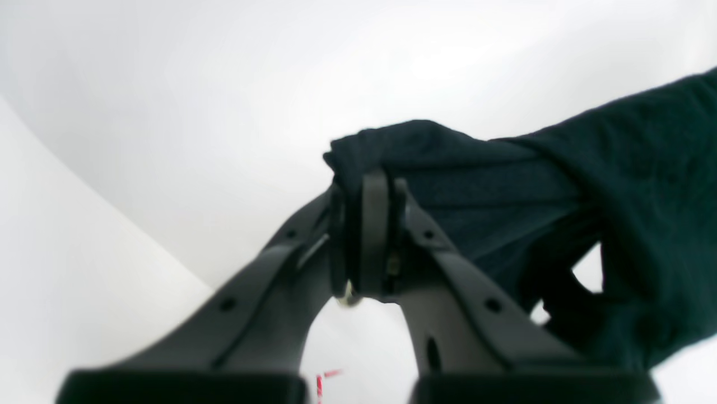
What's the depth to the point at (x=387, y=221)? Report lengths in inches. Tell me briefly.
Answer: 4.0 inches, roughly.
camera to the point at (x=643, y=74) distance pls
Report lengths in inches. Tell me briefly.
Answer: Roughly 21.1 inches from the viewpoint.
what is distance of the point at (x=254, y=82) to the camera
Report lengths in inches. Tell me briefly.
Answer: It's 18.9 inches away.
Estimate the camera's range to the point at (x=240, y=107). Report lengths in inches. Tell me briefly.
Answer: Maybe 20.0 inches.
camera distance: the point at (x=338, y=209) less than the point at (x=51, y=125)?
Answer: Yep
